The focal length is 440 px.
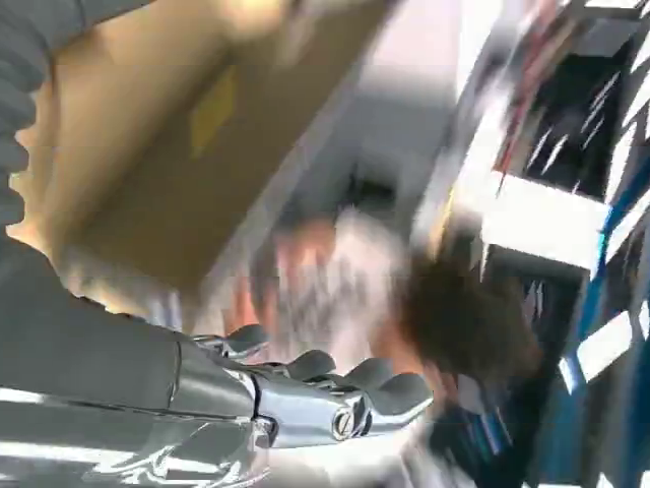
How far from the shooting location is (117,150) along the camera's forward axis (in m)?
0.460

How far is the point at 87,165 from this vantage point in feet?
1.432

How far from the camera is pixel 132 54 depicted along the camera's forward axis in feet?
1.422

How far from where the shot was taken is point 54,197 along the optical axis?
0.418m

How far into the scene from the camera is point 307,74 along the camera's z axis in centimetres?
36.4

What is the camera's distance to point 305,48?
0.391 m

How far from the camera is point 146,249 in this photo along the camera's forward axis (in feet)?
1.063

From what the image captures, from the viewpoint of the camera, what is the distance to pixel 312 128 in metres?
0.308

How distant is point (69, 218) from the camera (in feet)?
1.450
